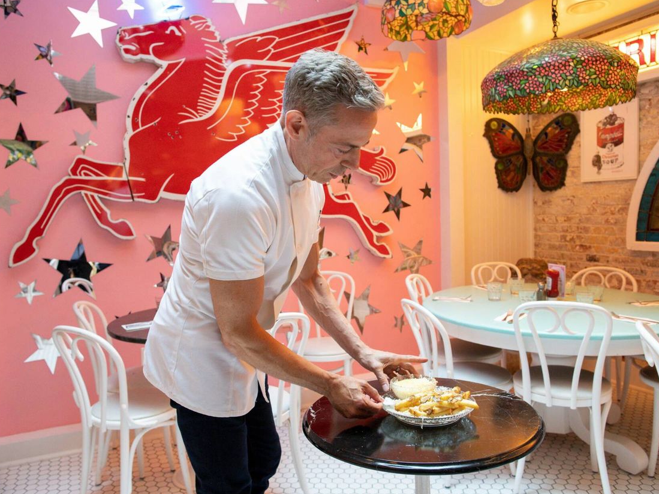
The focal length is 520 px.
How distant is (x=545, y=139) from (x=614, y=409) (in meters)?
2.48

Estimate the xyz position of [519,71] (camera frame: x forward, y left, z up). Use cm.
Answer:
(275, -100, 93)

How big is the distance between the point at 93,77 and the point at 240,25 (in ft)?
3.41

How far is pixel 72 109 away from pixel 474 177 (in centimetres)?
321

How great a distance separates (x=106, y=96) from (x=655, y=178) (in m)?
3.85

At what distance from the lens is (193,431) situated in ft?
4.42

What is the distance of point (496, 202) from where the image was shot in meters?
4.75

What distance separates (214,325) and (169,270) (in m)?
2.22

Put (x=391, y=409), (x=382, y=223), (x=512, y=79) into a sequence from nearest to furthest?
(x=391, y=409) → (x=512, y=79) → (x=382, y=223)

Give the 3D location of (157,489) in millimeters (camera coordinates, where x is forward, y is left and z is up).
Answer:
(2710, 897, -1264)

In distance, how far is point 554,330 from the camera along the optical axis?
2.47 metres

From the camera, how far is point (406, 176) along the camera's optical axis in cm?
423

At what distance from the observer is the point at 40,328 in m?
3.11

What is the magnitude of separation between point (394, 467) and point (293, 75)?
91cm

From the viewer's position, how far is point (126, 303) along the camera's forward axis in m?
3.31

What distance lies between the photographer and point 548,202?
4801 millimetres

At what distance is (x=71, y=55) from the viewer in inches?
122

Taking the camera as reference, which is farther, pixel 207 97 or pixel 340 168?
pixel 207 97

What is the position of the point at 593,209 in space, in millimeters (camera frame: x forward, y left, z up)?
(4365, -2217, 314)

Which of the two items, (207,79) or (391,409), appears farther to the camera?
(207,79)

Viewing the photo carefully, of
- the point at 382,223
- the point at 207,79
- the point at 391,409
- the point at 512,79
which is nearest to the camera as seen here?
the point at 391,409

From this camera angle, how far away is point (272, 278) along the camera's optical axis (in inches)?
54.3
